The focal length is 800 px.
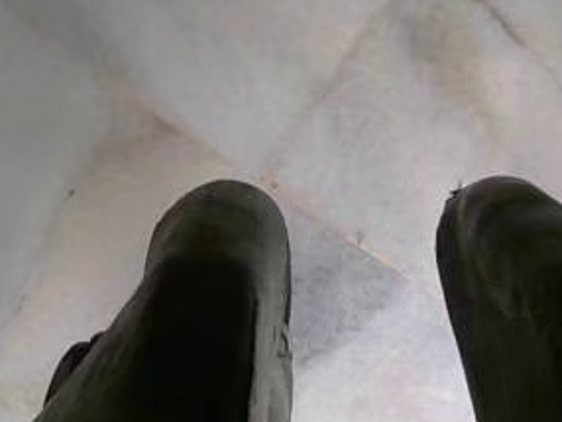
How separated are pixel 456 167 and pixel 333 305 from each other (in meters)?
0.147

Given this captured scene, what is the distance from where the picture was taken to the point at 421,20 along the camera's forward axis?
0.618 metres

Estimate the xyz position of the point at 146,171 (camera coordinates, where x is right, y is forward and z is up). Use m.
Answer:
(-0.103, 0.622, 0.029)

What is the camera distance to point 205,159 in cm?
62.2

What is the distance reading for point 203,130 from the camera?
0.620 m

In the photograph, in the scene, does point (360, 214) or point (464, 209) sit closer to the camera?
point (464, 209)

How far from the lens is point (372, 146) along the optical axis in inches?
24.48

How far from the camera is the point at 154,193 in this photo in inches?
24.52

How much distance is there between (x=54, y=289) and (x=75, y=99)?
0.147 meters

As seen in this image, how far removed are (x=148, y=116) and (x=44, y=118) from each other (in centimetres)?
7.8

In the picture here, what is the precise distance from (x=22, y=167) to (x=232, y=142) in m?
0.161

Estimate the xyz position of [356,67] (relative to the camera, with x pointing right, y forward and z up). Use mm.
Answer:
(58, 619, 109)

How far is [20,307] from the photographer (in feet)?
2.053

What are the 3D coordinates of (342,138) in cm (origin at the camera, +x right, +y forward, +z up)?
(4.8, 62.1, 5.6)

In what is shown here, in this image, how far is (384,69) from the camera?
2.032 feet

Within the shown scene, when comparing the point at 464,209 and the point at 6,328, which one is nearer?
the point at 464,209

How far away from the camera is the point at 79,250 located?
624 mm

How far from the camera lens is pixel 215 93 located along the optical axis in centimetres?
61.9

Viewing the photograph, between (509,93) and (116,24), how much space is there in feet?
1.000

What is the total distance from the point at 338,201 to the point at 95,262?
196mm
